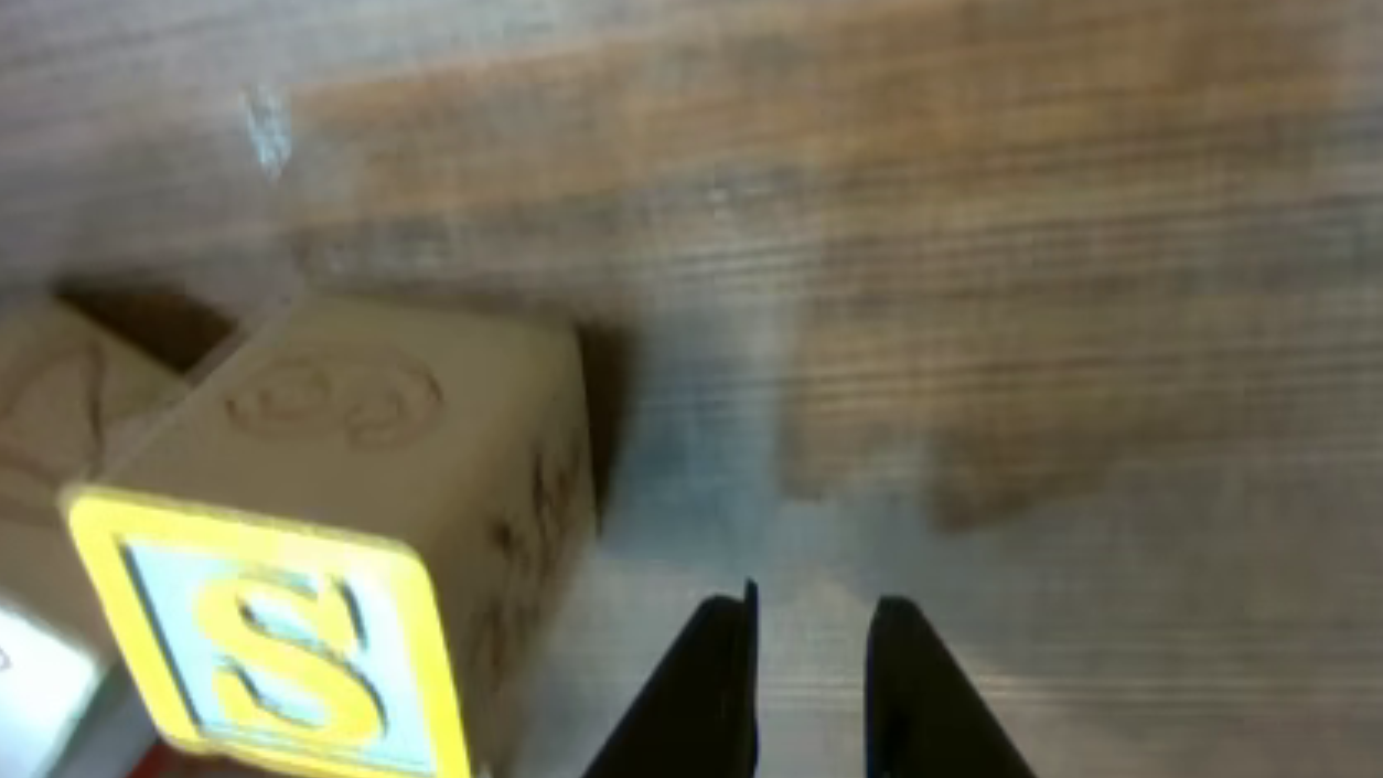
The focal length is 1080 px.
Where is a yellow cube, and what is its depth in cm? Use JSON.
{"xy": [332, 534], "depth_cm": 7.5}
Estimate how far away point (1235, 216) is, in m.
0.083
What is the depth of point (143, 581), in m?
0.079
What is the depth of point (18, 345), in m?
0.103
